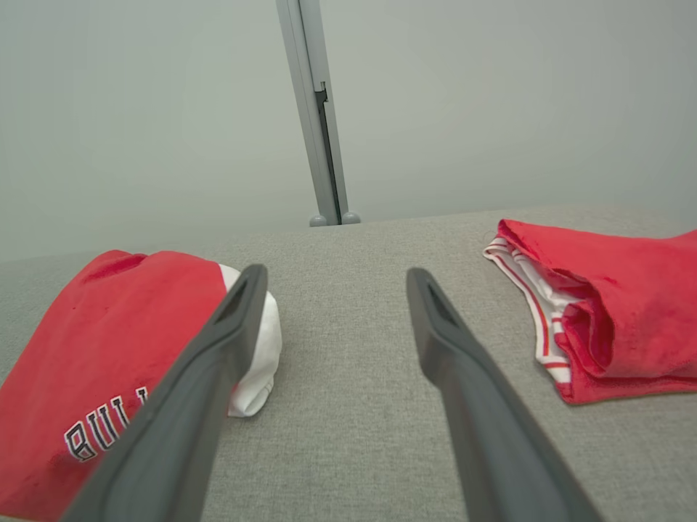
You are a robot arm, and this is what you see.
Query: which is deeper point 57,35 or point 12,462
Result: Point 57,35
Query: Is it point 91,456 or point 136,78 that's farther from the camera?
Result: Point 136,78
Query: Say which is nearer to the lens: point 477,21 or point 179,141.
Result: Point 477,21
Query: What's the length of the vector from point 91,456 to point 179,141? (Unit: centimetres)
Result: 64.6 cm
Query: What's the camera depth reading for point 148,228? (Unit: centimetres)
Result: 80.1 cm
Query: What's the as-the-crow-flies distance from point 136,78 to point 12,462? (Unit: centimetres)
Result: 67.1 cm
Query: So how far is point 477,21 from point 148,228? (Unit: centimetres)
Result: 77.1 cm
